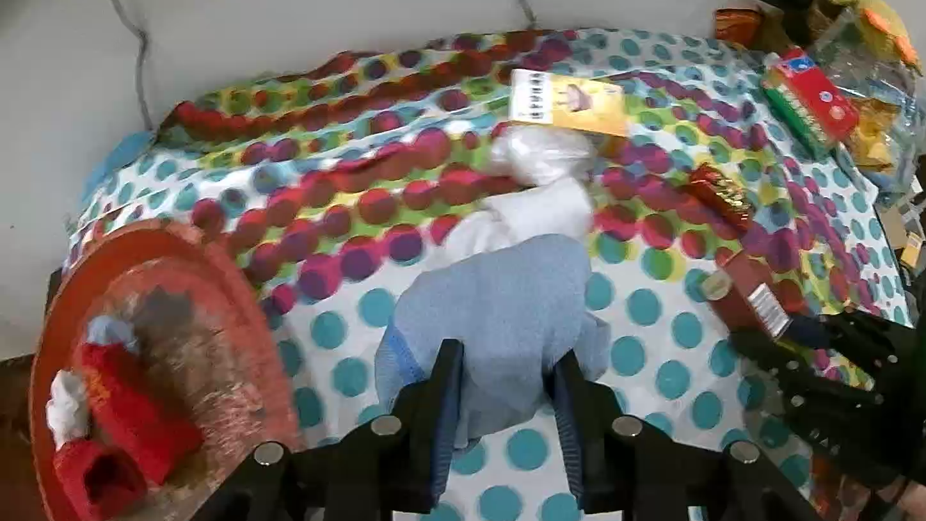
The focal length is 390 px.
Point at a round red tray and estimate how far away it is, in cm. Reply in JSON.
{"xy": [190, 304], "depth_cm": 21.5}
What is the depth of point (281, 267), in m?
0.24
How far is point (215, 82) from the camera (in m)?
0.28
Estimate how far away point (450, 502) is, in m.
0.18
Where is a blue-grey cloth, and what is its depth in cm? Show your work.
Location: (513, 307)
Edge pixels: (460, 262), (517, 423)
Apparent span = √((517 − 460)² + (423 − 262)²) = 171 px
Physical span ≈ 5.6 cm
Depth = focal length × physical span ÷ apparent span = 390 × 5.6 ÷ 171 = 12.8 cm
